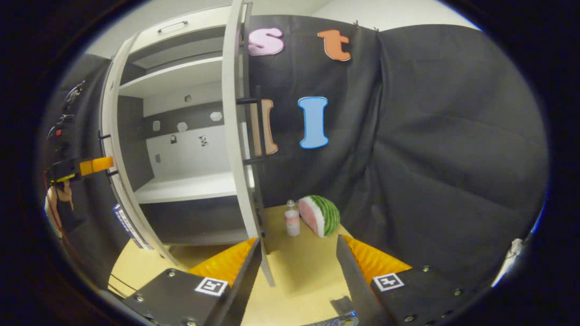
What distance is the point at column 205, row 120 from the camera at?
365 millimetres
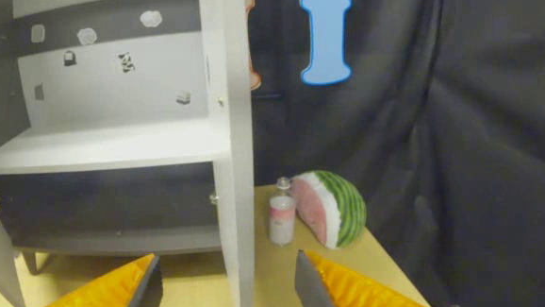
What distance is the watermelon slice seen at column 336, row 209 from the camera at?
377 millimetres
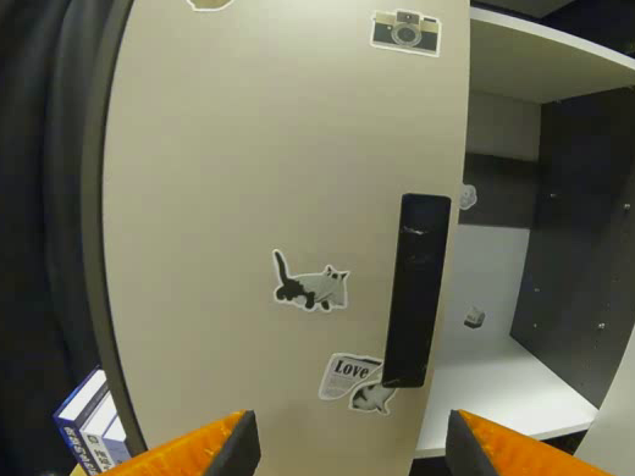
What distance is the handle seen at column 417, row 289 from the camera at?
223 millimetres
